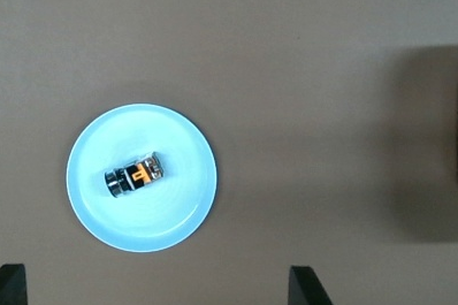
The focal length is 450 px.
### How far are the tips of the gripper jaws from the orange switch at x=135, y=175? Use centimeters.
37.3 cm.

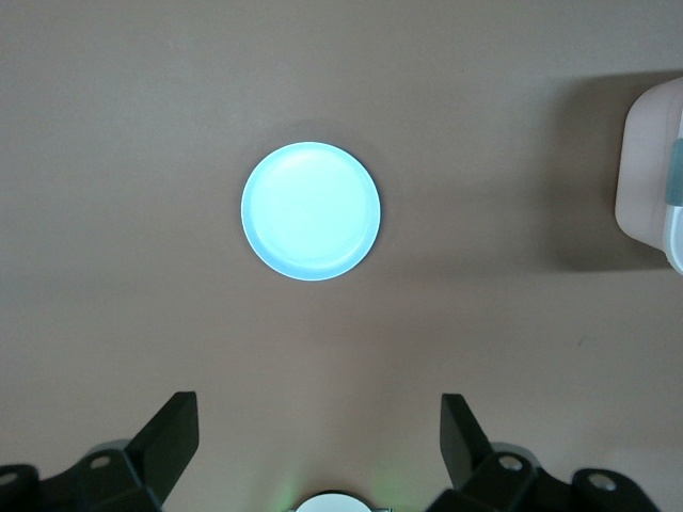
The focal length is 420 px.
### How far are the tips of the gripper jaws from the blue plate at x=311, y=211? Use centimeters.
42.2 cm.

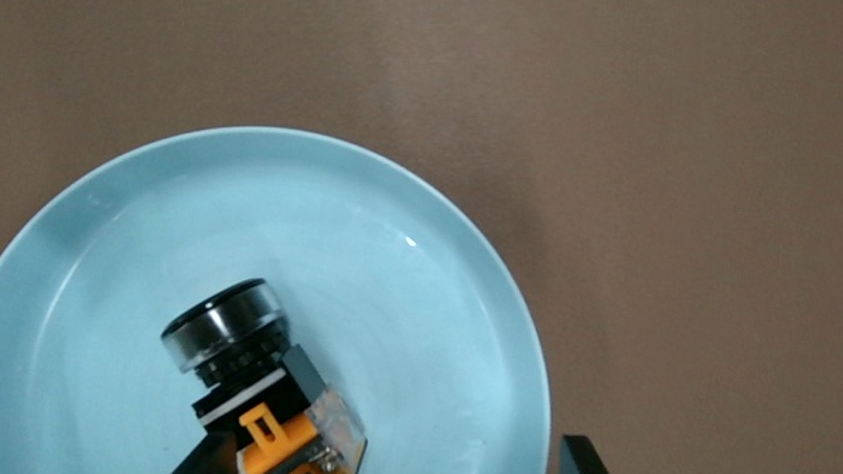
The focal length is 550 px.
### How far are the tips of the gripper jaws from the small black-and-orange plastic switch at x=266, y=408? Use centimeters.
4.3 cm.

